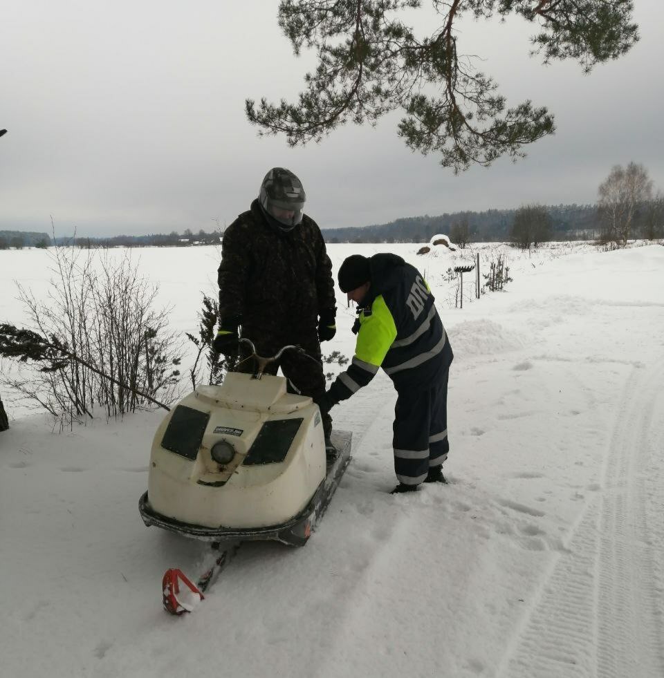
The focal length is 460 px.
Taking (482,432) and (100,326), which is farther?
(100,326)

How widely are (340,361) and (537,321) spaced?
16.5 feet

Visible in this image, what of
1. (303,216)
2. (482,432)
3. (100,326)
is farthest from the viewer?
(100,326)

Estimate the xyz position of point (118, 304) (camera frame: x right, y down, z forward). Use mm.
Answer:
(-2194, -356, 4707)

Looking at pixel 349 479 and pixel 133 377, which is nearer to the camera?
pixel 349 479

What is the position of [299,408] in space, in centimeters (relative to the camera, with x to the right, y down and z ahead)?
(-17, 36, 238)

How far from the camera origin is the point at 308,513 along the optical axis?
7.25 feet

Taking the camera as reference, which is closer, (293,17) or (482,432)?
(482,432)

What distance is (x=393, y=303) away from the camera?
2621 mm

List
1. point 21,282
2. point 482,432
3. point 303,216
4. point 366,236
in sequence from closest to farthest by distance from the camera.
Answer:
point 303,216 < point 482,432 < point 21,282 < point 366,236

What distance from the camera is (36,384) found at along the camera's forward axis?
503 cm

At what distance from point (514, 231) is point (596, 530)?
144 feet

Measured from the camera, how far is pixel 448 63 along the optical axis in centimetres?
562

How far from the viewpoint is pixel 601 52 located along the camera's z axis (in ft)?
17.5

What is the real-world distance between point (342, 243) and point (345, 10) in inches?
1734

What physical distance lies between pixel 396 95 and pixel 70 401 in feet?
17.3

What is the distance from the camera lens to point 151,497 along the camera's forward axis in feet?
7.16

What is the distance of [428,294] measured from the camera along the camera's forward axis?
9.51ft

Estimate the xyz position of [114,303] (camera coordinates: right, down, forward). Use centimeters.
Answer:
(-221, -37, 465)

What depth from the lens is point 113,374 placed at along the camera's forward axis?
469cm

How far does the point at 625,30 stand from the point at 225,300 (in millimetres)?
5700

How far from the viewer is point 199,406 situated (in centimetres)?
237

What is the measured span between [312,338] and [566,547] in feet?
6.32
